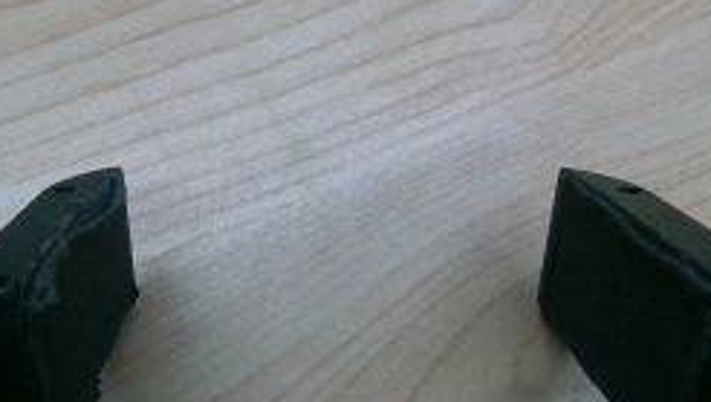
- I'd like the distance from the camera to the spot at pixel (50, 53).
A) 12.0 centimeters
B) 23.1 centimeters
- A) 12.0 centimeters
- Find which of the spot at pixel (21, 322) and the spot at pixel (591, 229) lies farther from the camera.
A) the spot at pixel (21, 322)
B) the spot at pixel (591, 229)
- B) the spot at pixel (591, 229)
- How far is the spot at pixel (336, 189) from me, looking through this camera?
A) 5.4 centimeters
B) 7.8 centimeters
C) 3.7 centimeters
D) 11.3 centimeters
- D) 11.3 centimeters
